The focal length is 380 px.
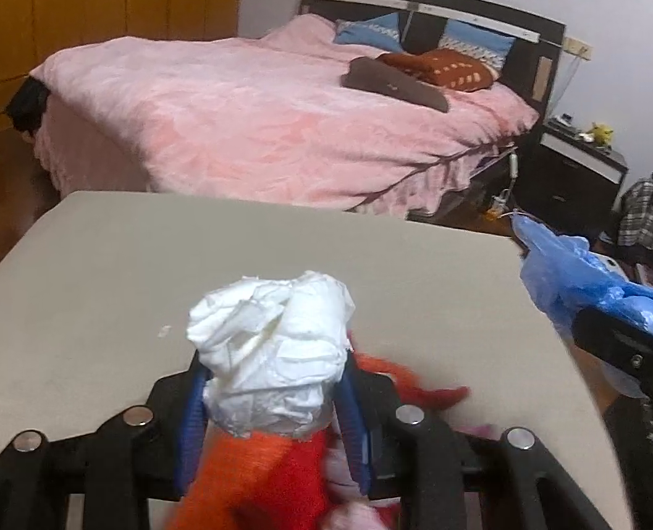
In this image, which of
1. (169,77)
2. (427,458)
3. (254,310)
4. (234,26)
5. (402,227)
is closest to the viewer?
(427,458)

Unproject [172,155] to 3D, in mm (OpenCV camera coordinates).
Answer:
(-224, -162, 508)

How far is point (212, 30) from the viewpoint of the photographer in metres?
2.789

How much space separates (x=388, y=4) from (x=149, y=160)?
2233mm

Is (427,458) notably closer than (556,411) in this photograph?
Yes

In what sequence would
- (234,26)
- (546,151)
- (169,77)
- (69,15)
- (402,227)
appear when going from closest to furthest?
1. (402,227)
2. (169,77)
3. (546,151)
4. (69,15)
5. (234,26)

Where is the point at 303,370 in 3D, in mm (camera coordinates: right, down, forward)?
(-5, 25, 87)

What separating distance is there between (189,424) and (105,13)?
3.100m

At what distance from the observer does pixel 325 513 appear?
0.144m

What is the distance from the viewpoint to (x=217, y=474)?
0.532ft

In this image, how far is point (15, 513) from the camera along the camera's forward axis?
3.7 cm

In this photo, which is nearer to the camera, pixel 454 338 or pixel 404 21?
pixel 454 338

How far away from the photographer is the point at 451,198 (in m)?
1.115

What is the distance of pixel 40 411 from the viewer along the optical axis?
180mm

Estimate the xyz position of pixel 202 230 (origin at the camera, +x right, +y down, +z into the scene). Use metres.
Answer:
(-0.124, -0.034, 0.366)

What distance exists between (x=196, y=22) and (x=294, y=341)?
3444mm

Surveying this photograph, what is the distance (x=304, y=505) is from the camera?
0.475 ft

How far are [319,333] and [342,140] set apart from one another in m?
0.645

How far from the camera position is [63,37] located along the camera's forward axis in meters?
1.843

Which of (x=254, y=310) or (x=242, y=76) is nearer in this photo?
(x=254, y=310)

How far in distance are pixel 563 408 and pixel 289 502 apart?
0.797 ft

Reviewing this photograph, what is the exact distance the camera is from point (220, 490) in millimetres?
154

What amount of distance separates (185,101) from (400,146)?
0.463 metres
